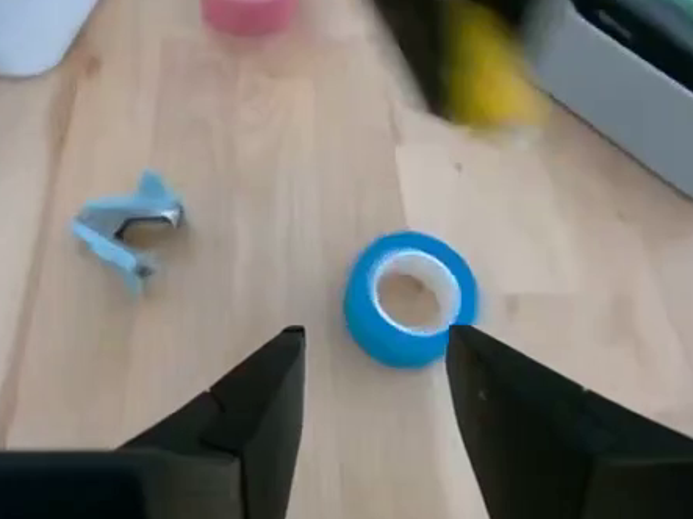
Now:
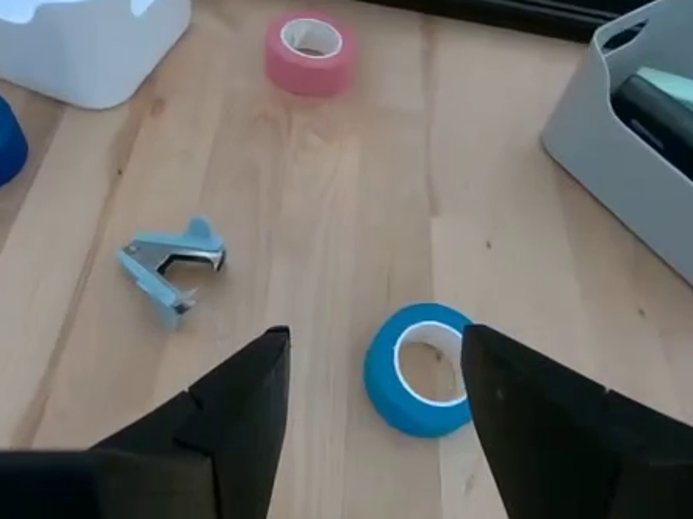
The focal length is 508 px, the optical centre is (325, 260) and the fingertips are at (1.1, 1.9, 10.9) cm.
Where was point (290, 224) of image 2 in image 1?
[248, 170]
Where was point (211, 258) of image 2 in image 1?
[169, 216]
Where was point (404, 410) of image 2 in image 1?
[388, 344]
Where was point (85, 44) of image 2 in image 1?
out of view
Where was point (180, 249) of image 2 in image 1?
[136, 211]
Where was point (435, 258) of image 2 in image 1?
[404, 187]
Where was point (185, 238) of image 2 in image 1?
[139, 199]
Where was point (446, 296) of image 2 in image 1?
[420, 223]
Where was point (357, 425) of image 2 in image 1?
[341, 364]
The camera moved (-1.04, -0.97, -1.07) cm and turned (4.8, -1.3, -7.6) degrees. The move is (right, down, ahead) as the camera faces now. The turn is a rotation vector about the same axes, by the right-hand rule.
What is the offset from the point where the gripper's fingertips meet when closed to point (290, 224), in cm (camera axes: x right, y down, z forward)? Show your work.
In image 1: (248, 170)
Lens distortion: small
With the camera's turn undone = (248, 170) rotated by (-4.8, 1.3, 7.6) degrees = (270, 205)
Parallax in x = 270 − 290 = -20 px
Pixels from centre = 270 − 325 = -55 px
Depth = (focal length × move right − pixels from centre × move ahead) ÷ parallax = (508 × (-1.04) − (-55) × (-1.07)) ÷ (-20) = (-528.32 − 58.85) ÷ (-20) = -587.17 ÷ (-20) = 29.4 cm
Right of the camera = (x − centre x) × depth ÷ focal length = (290 − 325) × 29.4 ÷ 508 = -2.0 cm
Down from the camera = (y − centre y) × depth ÷ focal length = (224 − 260) × 29.4 ÷ 508 = -2.1 cm
Offset = (right, down, depth) − fingertips = (-2.0, -2.1, 29.4) − (1.1, 1.9, 10.9) = (-3.1, -4.0, 18.5) cm
Would closing now pinch that exact spot? no
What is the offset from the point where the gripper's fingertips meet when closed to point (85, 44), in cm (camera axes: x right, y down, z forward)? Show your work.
In image 1: out of view, so can't triangulate
Estimated depth ≈ 27.4 cm
Right of the camera ≈ -13.1 cm
Down from the camera ≈ -11.8 cm
Offset = (right, down, depth) − fingertips = (-13.1, -11.8, 27.4) − (1.1, 1.9, 10.9) = (-14.2, -13.7, 16.5) cm
Would closing now pinch that exact spot? no
